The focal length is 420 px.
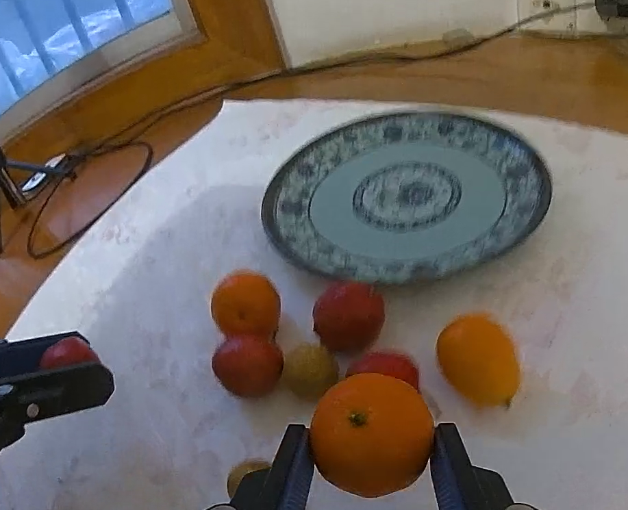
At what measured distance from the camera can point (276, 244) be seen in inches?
9.19

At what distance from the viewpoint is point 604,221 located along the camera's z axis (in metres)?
0.205

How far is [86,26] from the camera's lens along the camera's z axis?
714 millimetres

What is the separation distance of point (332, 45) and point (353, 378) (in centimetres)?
54.0

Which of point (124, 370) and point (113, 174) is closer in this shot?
point (124, 370)

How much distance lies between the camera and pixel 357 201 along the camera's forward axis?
10.45 inches

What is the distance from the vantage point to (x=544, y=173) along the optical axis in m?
0.220

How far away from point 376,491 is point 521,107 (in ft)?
1.160

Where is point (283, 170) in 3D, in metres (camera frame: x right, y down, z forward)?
(-0.022, -0.059, 0.290)

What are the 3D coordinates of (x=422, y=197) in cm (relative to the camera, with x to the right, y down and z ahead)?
(6.5, -3.6, 25.1)

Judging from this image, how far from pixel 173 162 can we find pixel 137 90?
0.844 feet

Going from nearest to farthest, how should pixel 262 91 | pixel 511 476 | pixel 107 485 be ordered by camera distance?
pixel 511 476 < pixel 107 485 < pixel 262 91

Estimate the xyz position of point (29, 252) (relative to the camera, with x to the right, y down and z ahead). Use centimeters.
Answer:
(-34.3, -2.0, 42.4)

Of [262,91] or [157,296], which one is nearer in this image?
[157,296]

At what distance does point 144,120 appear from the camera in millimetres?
578

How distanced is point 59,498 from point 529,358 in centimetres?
25.5

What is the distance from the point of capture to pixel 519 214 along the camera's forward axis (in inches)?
8.42

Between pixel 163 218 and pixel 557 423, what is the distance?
31.0cm

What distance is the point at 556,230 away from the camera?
0.691 feet

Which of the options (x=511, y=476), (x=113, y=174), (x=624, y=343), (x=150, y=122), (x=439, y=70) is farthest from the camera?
(x=150, y=122)

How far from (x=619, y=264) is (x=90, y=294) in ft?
1.157

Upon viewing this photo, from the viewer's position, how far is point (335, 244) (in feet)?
0.789

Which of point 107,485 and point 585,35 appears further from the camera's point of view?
point 585,35
